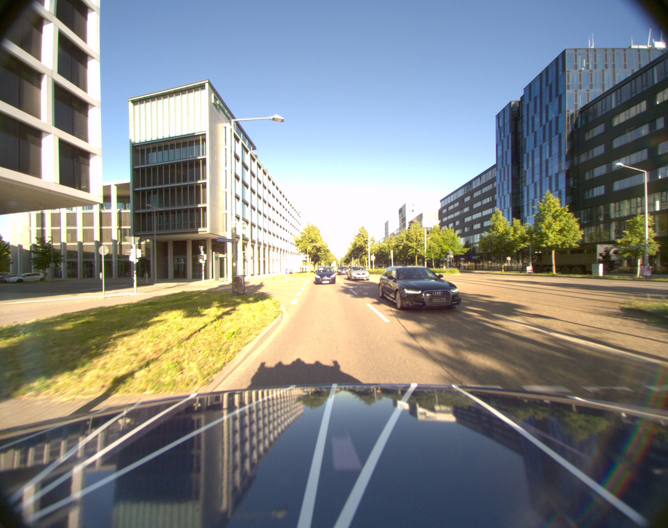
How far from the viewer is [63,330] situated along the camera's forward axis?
6650 millimetres

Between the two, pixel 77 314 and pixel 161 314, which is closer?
pixel 161 314

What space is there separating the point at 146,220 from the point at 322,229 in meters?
36.8

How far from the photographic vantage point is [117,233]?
4377cm

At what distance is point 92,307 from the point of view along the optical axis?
11856 mm

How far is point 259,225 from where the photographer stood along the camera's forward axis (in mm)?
50813

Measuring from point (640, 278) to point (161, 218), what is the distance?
192ft

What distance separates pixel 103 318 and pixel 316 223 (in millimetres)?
45055

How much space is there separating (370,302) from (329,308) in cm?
220

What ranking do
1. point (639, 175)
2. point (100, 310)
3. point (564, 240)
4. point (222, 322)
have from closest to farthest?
point (222, 322), point (100, 310), point (564, 240), point (639, 175)

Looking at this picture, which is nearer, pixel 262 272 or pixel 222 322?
pixel 222 322

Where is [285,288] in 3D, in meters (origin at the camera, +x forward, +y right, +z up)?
(18.13, -3.83, -1.68)

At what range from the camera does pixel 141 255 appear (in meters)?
17.4

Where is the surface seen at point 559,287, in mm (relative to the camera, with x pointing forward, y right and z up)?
(14399, 13756, -1261)

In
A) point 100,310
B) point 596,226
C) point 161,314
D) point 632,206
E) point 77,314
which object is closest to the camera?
point 161,314

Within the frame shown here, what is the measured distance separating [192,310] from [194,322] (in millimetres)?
2406

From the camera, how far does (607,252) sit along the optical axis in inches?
1086

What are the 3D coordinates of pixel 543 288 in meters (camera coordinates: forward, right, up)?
(13.80, 12.25, -1.28)

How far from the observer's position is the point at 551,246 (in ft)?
99.8

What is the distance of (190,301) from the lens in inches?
505

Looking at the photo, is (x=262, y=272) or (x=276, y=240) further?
(x=276, y=240)

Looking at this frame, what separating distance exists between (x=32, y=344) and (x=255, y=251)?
44937 mm

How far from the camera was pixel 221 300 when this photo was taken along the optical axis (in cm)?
1132
